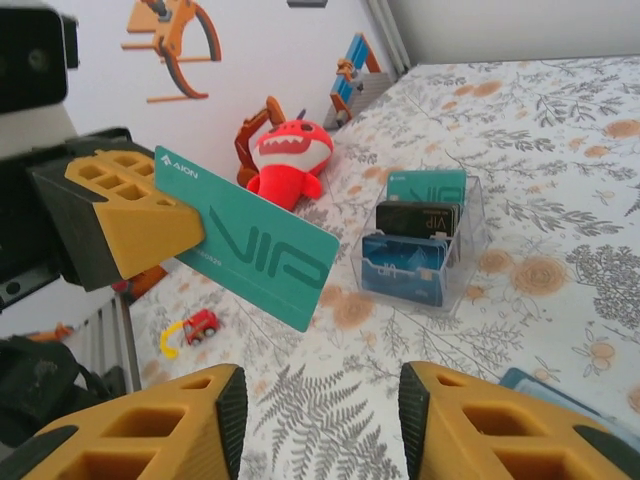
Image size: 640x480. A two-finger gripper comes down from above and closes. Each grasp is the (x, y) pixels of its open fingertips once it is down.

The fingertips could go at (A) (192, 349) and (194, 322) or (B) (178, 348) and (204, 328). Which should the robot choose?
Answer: A

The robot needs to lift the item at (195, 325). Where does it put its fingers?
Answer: [[164, 359], [220, 315]]

